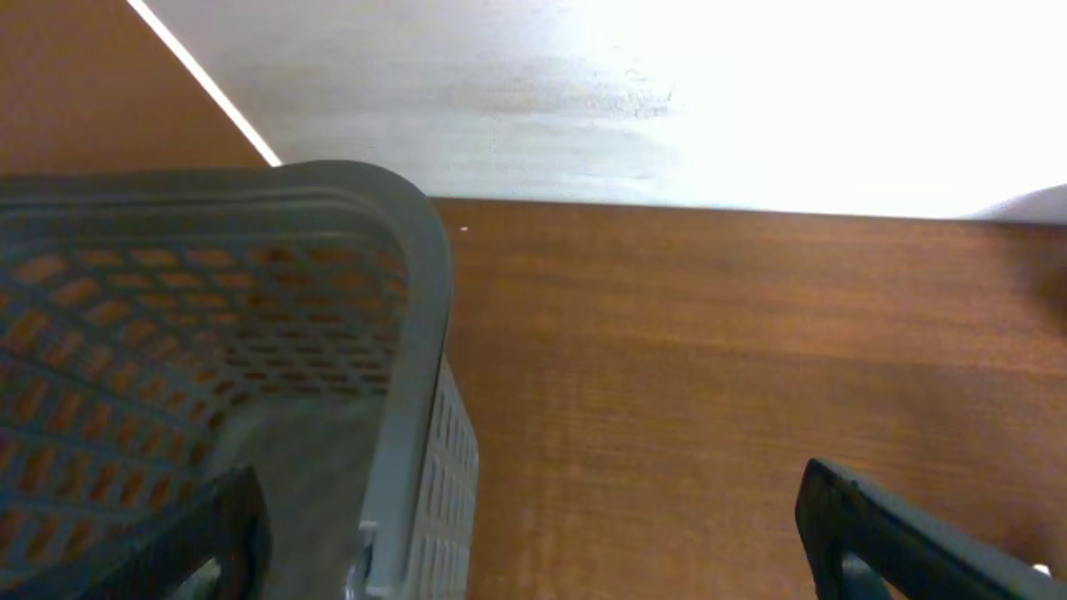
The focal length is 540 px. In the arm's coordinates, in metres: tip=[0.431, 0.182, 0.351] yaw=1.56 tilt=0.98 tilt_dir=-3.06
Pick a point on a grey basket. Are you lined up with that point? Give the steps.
Grey basket: pixel (227, 297)
Going straight down, the gripper lands at: (604, 583)
Offset right in the picture ≈ -0.229 m
Offset up in the picture ≈ 0.158 m
Picture right, in the arm's axes = (cos(yaw), sin(yaw)) = (cos(1.56), sin(1.56)) = (0.011, 1.000)
Picture up, in the arm's axes = (-sin(yaw), cos(yaw)) = (-1.000, 0.011)
Move = offset right × picture right + offset up × picture up = -0.229 × (0.011, 1.000) + 0.158 × (-1.000, 0.011) = (-0.161, -0.227) m
New position = tip + move = (0.431, 0.182) + (-0.161, -0.227) = (0.270, -0.045) m
Distance to move = √((-0.161)² + (-0.227)²) = 0.278 m
Lined up (within 0.02 m)? 0.278 ≥ 0.02, so no
